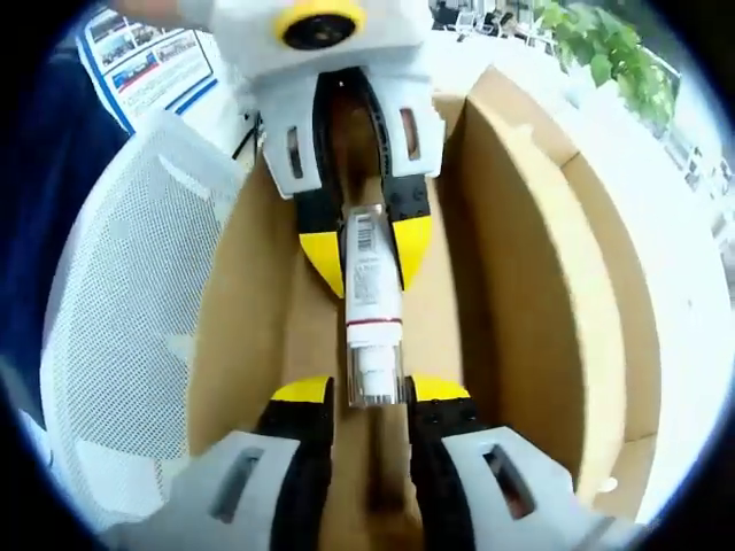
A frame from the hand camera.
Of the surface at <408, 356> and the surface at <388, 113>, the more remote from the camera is the surface at <408, 356>.
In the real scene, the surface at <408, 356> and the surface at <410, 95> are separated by 15.2 centimeters, point to point.
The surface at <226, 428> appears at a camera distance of 8.6 centimeters.
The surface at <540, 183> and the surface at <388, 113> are 9.4 centimeters apart.
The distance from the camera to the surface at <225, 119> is 151.0 centimeters.
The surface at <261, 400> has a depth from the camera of 12.5 centimeters.
